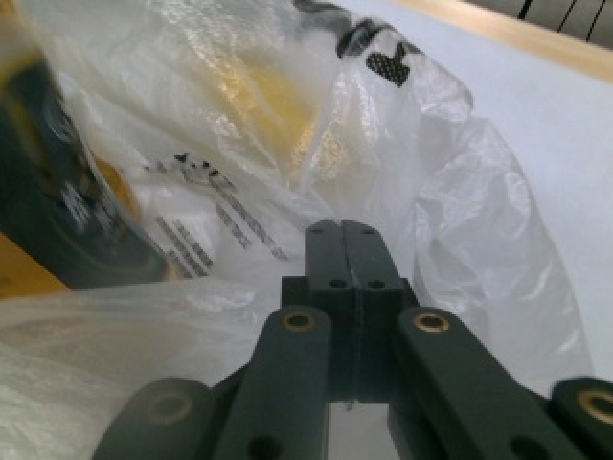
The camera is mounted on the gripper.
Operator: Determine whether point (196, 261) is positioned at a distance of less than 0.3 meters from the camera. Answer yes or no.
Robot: Yes
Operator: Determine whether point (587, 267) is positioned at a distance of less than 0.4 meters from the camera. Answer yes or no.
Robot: Yes
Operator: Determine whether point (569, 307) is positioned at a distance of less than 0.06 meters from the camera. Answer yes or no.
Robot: No
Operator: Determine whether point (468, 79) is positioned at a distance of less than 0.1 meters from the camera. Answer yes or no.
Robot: No
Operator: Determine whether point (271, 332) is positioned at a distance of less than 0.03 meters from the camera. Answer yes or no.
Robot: No
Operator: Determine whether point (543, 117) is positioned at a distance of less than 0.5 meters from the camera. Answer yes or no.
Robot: Yes
